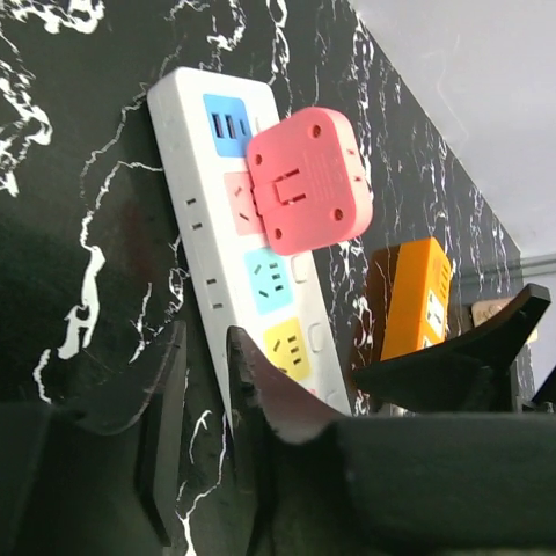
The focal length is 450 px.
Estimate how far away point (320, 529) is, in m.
0.05
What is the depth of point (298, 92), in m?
0.36
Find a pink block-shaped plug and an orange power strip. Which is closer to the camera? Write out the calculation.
Pink block-shaped plug: pixel (311, 190), depth ≈ 21.6 cm
Orange power strip: pixel (416, 317), depth ≈ 38.1 cm
Compare the depths: 21.6 < 38.1
Closer: pink block-shaped plug
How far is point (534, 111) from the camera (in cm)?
55.1
